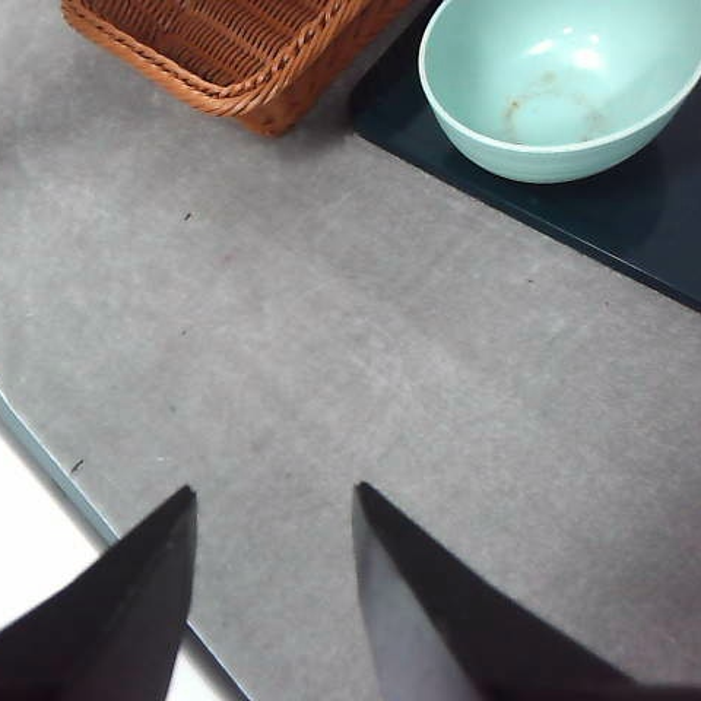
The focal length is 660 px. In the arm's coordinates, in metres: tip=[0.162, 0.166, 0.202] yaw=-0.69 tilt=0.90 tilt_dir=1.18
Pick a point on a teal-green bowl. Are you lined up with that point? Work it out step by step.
Teal-green bowl: at (546, 91)
Where the gripper would land if it went straight down: (421, 607)
Error right in the image ~ 0.091 m
Error up in the image ~ 0.248 m
Image right, in the arm's axes = (cos(yaw), sin(yaw)) = (cos(-0.69), sin(-0.69)) = (0.771, -0.637)
Image up, in the arm's axes = (-sin(yaw), cos(yaw)) = (0.637, 0.771)
Move = error right * image right + error up * image up = 0.091 * (0.771, -0.637) + 0.248 * (0.637, 0.771) = (0.228, 0.133) m
Goal = tip + move = (0.162, 0.166) + (0.228, 0.133) = (0.390, 0.299) m
Distance to move = sqrt(0.228**2 + 0.133**2) = 0.264 m
Lined up (within 0.02 m)? 0.264 >= 0.02, so no
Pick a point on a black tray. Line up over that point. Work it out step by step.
Black tray: at (650, 218)
Where the gripper would land if it went straight down: (421, 607)
Error right in the image ~ 0.121 m
Error up in the image ~ 0.165 m
Image right, in the arm's axes = (cos(yaw), sin(yaw)) = (cos(-0.69), sin(-0.69)) = (0.771, -0.637)
Image up, in the arm's axes = (-sin(yaw), cos(yaw)) = (0.637, 0.771)
Move = error right * image right + error up * image up = 0.121 * (0.771, -0.637) + 0.165 * (0.637, 0.771) = (0.198, 0.050) m
Goal = tip + move = (0.162, 0.166) + (0.198, 0.050) = (0.360, 0.216) m
Distance to move = sqrt(0.198**2 + 0.050**2) = 0.204 m
Lined up before moving (within 0.02 m)? 0.204 >= 0.02, so no
